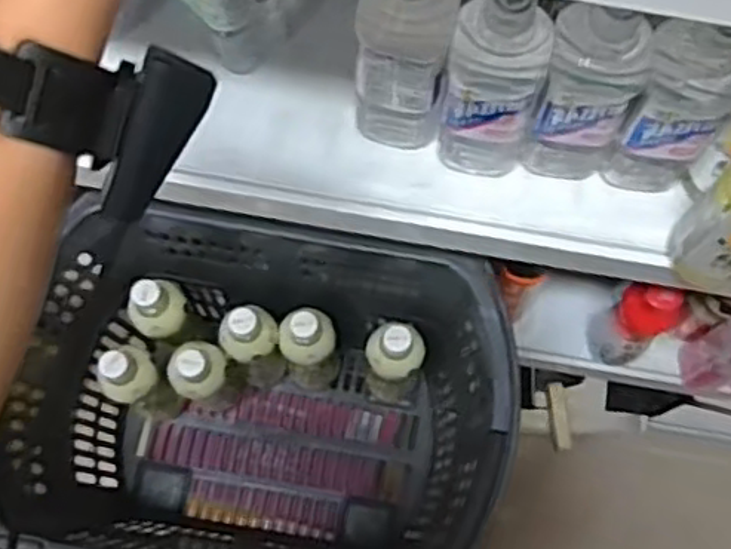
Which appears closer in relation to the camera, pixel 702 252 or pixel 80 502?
pixel 702 252

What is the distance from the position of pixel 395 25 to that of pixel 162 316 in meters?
0.501

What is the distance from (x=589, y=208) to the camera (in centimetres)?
69.6

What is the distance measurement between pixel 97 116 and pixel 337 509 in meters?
0.824

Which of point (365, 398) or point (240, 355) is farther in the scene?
point (365, 398)

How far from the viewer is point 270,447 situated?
1.114 metres

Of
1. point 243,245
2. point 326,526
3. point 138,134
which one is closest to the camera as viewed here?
point 138,134

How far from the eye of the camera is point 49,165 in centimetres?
33.5

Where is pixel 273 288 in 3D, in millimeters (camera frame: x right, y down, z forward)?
(-103, 16, 971)

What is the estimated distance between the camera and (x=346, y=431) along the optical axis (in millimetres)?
1118

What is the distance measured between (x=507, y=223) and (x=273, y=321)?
14.20 inches

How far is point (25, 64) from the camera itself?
315 mm

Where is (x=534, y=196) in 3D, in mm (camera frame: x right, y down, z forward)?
(138, -64, 703)

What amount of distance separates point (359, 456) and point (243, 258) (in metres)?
0.324

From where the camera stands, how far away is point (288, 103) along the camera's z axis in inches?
28.83

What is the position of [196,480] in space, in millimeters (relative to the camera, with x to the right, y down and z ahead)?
(-216, 263, 1099)

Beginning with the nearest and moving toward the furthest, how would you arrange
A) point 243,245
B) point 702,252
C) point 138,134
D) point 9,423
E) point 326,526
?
point 138,134 < point 702,252 < point 9,423 < point 243,245 < point 326,526

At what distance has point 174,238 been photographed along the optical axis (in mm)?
924

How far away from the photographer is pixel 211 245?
939 millimetres

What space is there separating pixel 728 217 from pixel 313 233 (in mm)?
410

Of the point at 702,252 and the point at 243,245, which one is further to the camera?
the point at 243,245

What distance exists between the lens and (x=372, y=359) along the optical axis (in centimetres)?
95.7

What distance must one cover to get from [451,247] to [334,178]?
0.161m
